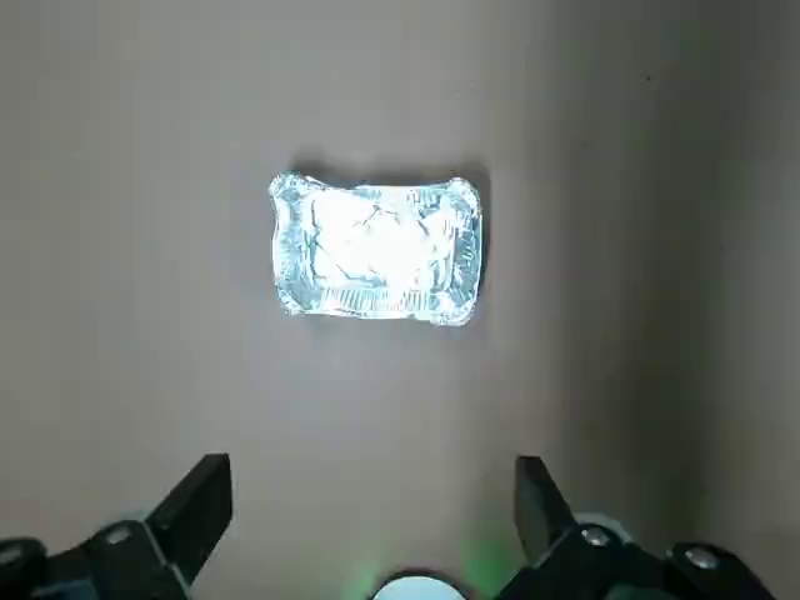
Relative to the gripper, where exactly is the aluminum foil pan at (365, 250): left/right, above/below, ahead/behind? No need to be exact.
Left by 4 centimetres, up by 6 centimetres, forward by 41 centimetres
